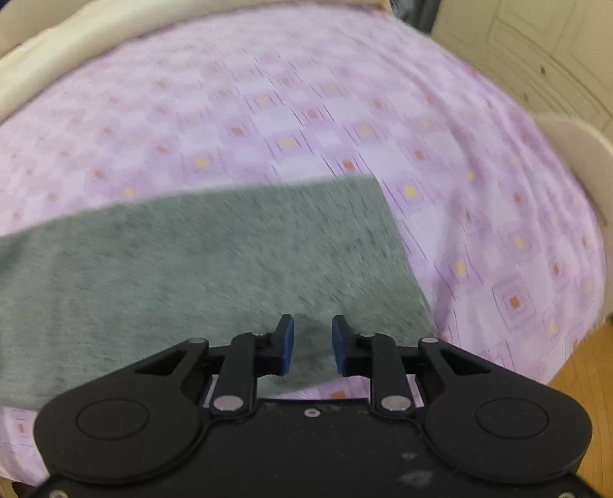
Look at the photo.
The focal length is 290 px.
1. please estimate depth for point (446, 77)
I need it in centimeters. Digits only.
32.8
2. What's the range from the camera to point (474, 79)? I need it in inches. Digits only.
13.5
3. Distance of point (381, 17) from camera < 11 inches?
No.
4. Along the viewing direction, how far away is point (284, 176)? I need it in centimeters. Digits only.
21.4
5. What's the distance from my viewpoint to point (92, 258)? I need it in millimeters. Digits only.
163
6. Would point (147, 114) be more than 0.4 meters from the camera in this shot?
No.
